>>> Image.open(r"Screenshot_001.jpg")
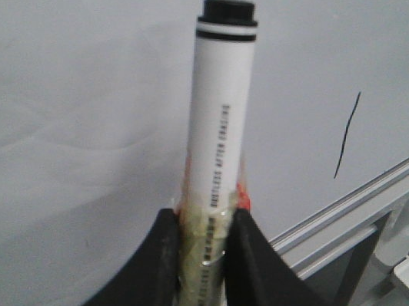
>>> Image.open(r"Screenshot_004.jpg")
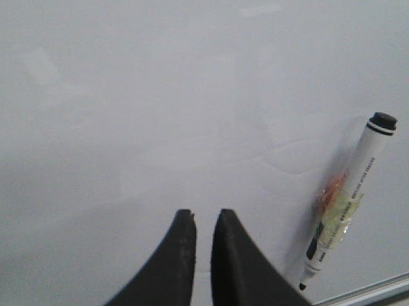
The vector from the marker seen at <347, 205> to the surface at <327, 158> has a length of 0.04 metres.
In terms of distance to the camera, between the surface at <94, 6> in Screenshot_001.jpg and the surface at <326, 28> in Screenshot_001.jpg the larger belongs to the surface at <326, 28> in Screenshot_001.jpg.
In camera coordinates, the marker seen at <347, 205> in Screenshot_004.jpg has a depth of 0.25 metres.
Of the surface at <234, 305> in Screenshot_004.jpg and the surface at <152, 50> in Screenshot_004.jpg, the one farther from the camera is the surface at <152, 50> in Screenshot_004.jpg.
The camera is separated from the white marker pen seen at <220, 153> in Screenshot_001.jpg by 0.10 metres.
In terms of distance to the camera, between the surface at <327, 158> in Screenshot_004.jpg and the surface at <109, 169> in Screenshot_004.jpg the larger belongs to the surface at <327, 158> in Screenshot_004.jpg.
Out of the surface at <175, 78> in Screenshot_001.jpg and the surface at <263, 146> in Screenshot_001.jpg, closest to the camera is the surface at <175, 78> in Screenshot_001.jpg.
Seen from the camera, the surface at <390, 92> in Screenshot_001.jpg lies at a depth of 0.23 metres.
